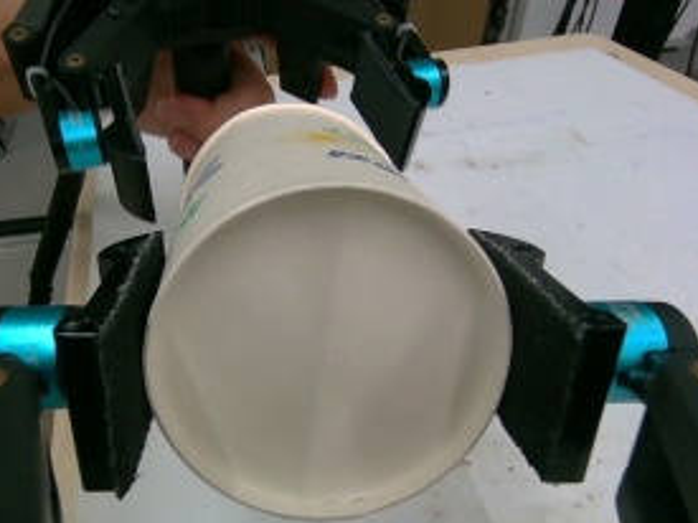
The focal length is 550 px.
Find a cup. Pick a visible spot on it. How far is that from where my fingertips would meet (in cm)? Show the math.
Where the fingertips would meet: pixel (314, 336), depth: about 11.2 cm
Cup: pixel (328, 336), depth: about 8.0 cm
Forward = object depth - fingertip depth = 8.0 - 11.2 = -3.2 cm
Right of the fingertips: about -0.1 cm
Down from the fingertips: about -0.2 cm
Distance = sqrt(forward^2 + right^2 + down^2) = sqrt((-3.2)^2 + (-0.1)^2 + (-0.2)^2) = 3.2 cm
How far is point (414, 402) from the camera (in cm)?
8.4
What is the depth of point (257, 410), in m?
0.085
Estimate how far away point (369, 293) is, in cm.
7.7
